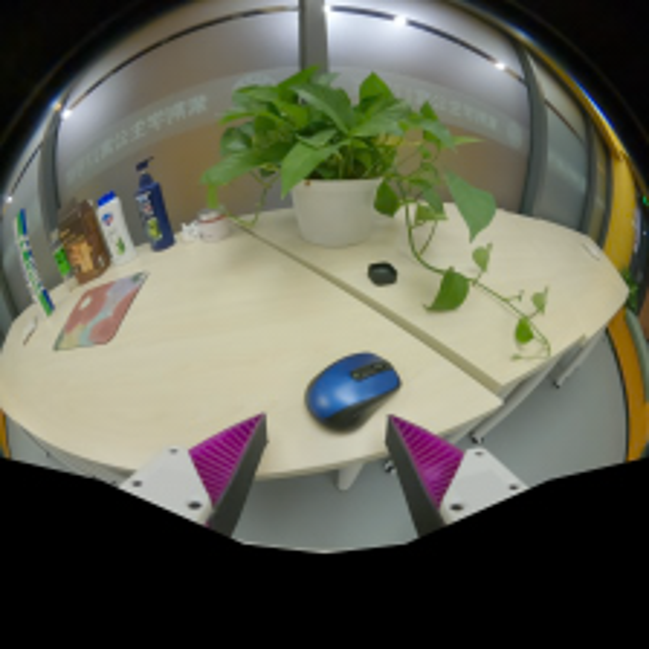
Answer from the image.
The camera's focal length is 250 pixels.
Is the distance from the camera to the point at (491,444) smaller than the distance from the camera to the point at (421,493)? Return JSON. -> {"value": false}
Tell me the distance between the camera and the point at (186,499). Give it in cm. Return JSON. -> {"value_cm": 6.2}
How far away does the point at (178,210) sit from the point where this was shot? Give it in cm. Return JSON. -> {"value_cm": 62.2}
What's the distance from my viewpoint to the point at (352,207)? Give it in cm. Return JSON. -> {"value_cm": 38.7}
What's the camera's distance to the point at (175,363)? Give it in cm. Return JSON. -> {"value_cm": 27.2}
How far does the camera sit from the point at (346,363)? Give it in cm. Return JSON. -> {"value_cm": 22.9}
